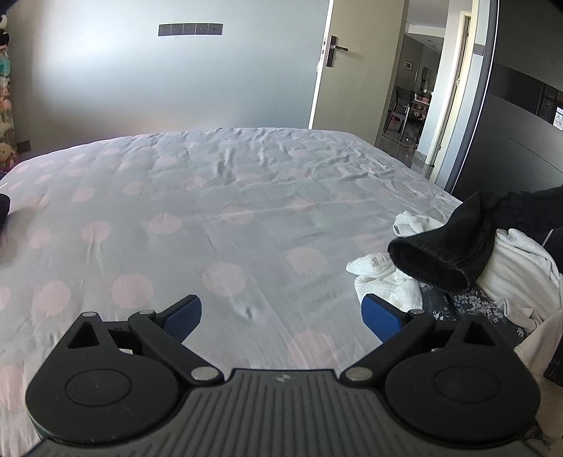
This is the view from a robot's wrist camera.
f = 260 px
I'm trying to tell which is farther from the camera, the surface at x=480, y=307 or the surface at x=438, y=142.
the surface at x=438, y=142

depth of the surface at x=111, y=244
approx. 17.1 inches

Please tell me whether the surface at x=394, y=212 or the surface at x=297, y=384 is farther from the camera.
the surface at x=394, y=212

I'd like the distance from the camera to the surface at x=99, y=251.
approx. 16.3 inches

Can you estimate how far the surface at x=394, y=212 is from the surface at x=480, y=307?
approx. 16.8 inches

